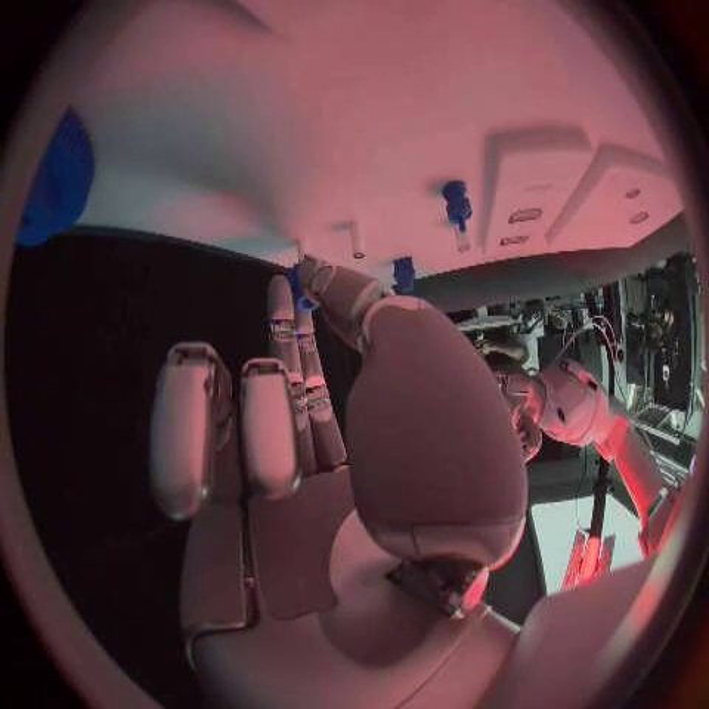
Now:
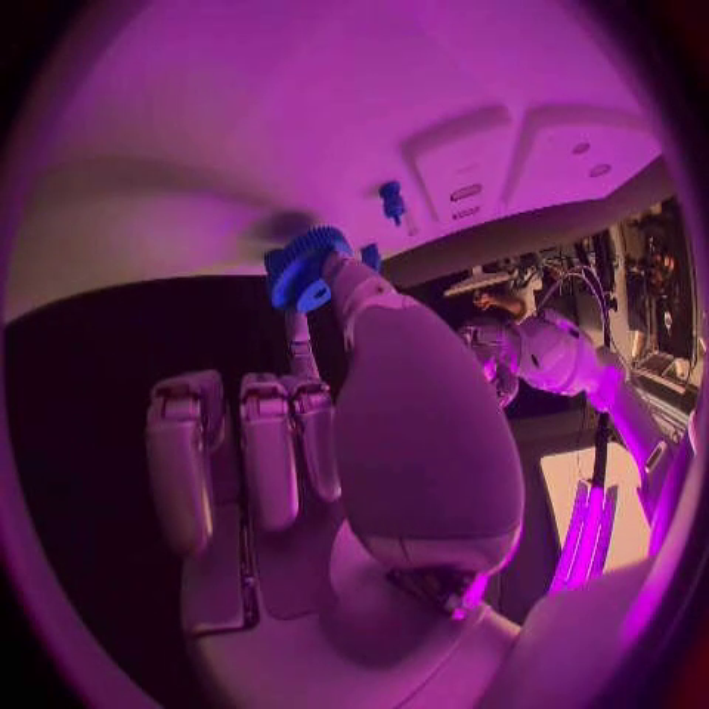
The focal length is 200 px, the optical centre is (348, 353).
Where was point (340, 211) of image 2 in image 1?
[395, 202]
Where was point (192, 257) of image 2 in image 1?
[204, 214]
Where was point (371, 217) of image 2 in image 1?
[423, 221]
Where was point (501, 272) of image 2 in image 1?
[505, 316]
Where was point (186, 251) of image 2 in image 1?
[198, 202]
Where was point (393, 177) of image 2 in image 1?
[461, 177]
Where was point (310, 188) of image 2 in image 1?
[377, 155]
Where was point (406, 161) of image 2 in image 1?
[486, 159]
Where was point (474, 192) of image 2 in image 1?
[533, 217]
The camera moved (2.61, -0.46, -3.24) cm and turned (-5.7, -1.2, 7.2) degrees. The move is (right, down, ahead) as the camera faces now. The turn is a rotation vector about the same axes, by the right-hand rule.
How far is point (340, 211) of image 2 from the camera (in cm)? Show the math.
Same point in image 1: (395, 202)
Lens distortion: too large to triangulate
Estimated depth ≈ 13.0 cm
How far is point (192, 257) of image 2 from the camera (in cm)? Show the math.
Same point in image 1: (204, 214)
Lens distortion: too large to triangulate
Estimated depth ≈ 11.3 cm
